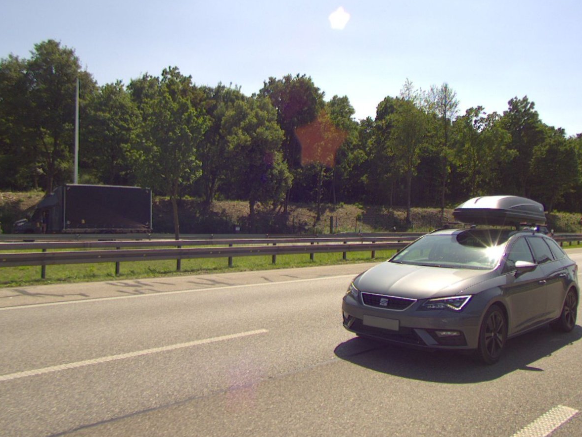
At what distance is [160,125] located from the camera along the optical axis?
2292 centimetres

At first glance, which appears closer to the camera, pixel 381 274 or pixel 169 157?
pixel 381 274

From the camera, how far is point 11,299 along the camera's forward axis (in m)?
8.71

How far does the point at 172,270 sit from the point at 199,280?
1.92m

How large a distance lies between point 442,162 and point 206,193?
42.0 metres

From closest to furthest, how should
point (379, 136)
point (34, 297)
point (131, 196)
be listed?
point (34, 297)
point (131, 196)
point (379, 136)

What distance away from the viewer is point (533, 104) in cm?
8307

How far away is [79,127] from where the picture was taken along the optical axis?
42.9 m

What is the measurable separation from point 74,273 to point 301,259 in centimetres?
798

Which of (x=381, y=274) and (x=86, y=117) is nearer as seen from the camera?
(x=381, y=274)

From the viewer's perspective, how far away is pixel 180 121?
23.7 m

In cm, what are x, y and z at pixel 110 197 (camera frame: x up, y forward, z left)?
(139, 3308, 1259)

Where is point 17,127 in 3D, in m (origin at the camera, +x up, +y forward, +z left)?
(7.72, 41.24, 24.11)

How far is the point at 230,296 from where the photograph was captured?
9612mm

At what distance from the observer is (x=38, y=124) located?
42157mm

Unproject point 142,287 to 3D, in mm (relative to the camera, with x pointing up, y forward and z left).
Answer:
(-1498, 10750, 3349)

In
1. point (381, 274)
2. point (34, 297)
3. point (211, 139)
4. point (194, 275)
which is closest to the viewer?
point (381, 274)

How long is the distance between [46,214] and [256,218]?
85.0 ft

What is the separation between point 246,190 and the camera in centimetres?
4709

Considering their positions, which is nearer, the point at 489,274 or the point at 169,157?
the point at 489,274

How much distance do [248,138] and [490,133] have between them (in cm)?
3442

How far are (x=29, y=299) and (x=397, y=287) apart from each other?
682cm

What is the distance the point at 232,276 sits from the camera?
13145 millimetres
